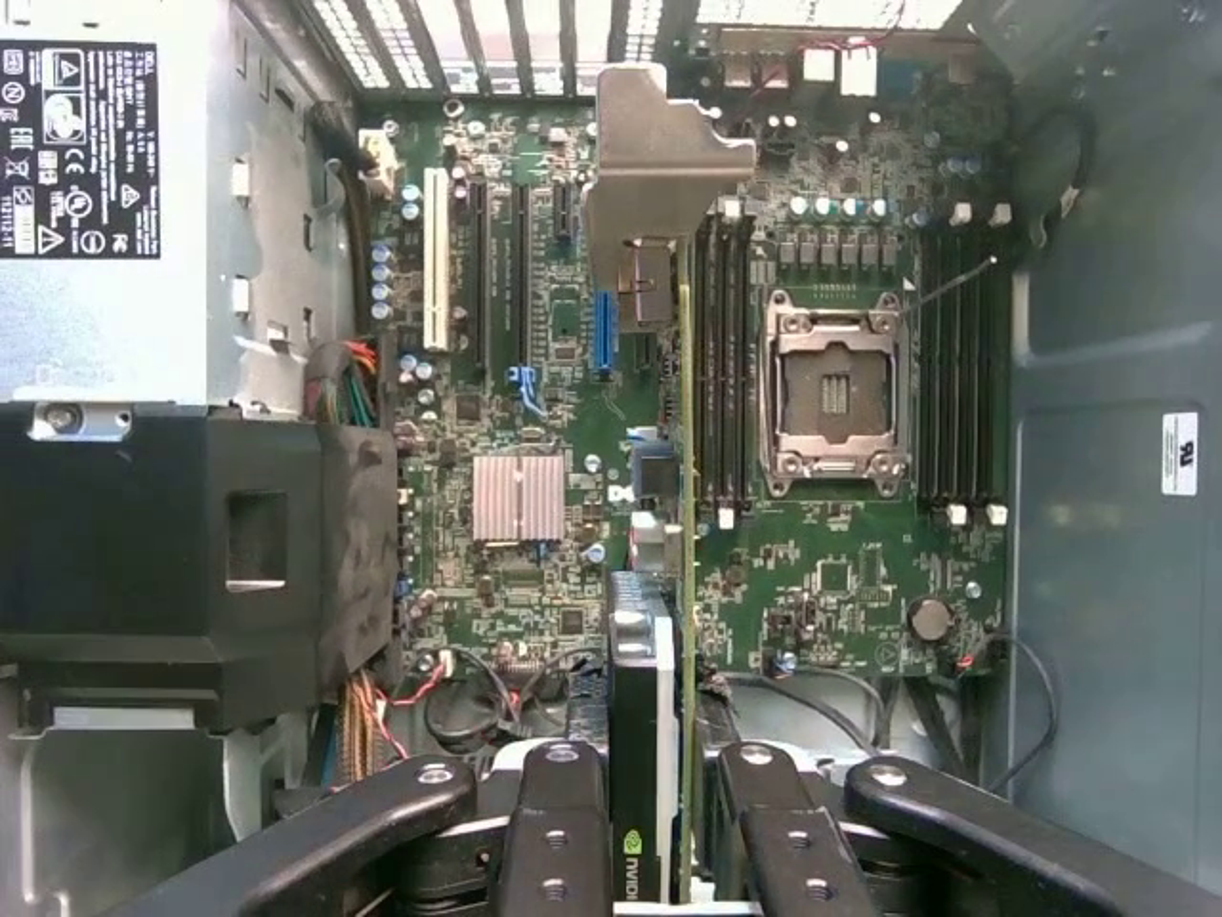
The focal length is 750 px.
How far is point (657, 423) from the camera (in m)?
0.374
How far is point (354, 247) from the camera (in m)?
0.361
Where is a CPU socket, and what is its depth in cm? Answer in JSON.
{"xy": [829, 381], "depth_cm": 37.6}
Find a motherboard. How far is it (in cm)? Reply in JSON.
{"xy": [850, 285], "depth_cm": 37.7}
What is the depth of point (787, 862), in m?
0.077
